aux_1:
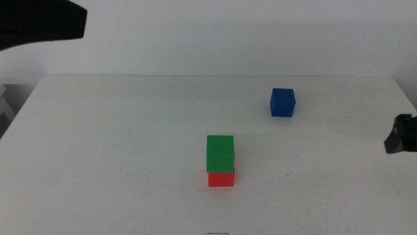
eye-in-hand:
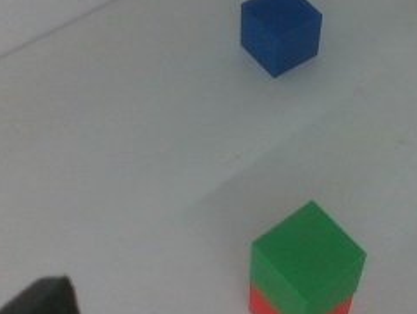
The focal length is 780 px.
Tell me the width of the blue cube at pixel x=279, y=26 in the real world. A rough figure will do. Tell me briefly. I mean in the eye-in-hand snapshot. I'd put it at 3 inches.
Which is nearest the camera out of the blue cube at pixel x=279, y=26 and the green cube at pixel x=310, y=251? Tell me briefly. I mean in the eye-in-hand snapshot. The green cube sits closer.
